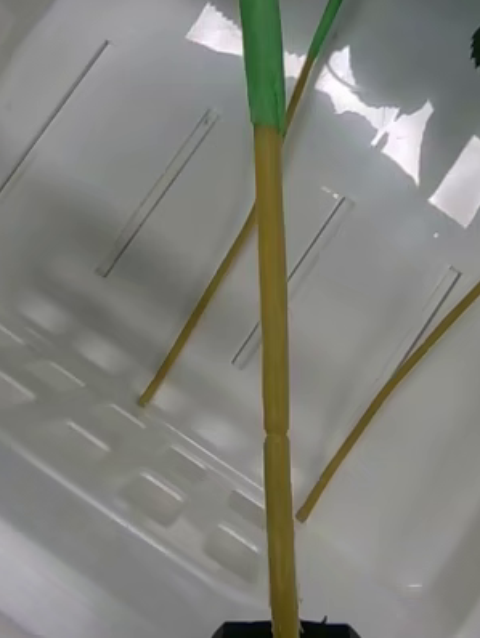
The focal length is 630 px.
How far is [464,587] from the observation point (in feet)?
0.671

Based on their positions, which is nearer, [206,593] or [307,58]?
[206,593]

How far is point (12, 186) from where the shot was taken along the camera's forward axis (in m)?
0.244

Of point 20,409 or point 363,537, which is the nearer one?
point 20,409

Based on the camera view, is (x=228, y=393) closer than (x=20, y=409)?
No

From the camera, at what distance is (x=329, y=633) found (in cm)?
9.8

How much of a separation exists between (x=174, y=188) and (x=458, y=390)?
0.426 ft

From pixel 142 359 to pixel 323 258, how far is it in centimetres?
7.6

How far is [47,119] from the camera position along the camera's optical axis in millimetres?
245

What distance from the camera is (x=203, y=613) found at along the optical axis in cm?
13.3

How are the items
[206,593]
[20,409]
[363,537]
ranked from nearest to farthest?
[206,593], [20,409], [363,537]

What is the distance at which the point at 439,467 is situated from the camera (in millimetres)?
225

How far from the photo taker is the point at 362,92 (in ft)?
0.780

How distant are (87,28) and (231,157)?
2.98 inches

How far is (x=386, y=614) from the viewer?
203 mm

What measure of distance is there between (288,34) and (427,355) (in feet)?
0.438

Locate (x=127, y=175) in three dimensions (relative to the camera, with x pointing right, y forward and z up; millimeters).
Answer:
(-42, 241, 54)

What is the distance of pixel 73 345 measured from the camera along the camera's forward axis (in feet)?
0.771

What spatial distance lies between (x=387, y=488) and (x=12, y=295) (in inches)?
6.10

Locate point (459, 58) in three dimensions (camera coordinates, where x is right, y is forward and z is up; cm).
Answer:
(8.4, 23.6, 10.0)

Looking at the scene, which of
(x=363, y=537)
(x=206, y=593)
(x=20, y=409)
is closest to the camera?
(x=206, y=593)

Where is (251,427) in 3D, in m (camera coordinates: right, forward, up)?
(0.004, 0.229, -0.040)

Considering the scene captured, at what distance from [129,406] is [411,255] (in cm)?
11.6
